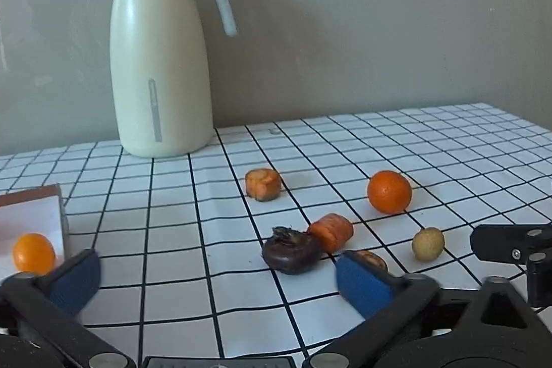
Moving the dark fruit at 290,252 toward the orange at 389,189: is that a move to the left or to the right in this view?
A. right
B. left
A.
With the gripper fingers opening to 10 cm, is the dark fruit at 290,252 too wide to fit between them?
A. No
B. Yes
A.
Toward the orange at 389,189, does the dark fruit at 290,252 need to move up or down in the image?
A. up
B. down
A.
